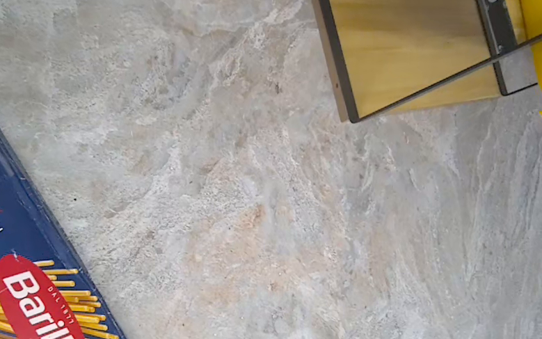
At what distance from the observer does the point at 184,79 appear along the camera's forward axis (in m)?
0.41

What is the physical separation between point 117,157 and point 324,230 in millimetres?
215

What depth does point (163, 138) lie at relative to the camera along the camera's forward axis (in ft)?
1.25

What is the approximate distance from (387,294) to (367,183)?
0.11 metres

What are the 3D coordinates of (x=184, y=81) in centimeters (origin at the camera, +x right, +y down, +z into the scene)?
(-7.8, -7.1, 40.6)

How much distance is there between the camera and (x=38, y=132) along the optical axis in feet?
1.06

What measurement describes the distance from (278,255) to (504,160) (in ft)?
1.36

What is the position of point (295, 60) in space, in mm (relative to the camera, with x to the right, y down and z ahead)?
(22, -102, 489)

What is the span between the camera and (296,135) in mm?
470

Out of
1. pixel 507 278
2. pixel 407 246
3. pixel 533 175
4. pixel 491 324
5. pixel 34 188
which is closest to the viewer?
pixel 34 188

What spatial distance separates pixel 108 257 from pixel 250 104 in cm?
18.9

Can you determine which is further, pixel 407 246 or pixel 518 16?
pixel 407 246

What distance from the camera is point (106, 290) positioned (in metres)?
0.33

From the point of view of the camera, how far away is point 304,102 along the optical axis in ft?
1.59

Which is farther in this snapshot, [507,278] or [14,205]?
[507,278]

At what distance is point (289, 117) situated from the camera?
1.540ft

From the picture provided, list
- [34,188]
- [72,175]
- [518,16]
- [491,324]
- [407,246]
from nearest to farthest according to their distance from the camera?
[34,188], [72,175], [518,16], [407,246], [491,324]

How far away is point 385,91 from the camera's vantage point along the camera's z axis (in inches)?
21.73

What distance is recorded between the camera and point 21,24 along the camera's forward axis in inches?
13.09

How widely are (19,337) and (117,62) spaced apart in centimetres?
20.8

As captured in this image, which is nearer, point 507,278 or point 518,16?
point 518,16

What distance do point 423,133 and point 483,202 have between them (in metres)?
0.13

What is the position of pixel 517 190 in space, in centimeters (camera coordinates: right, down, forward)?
(33.9, 3.0, 68.6)
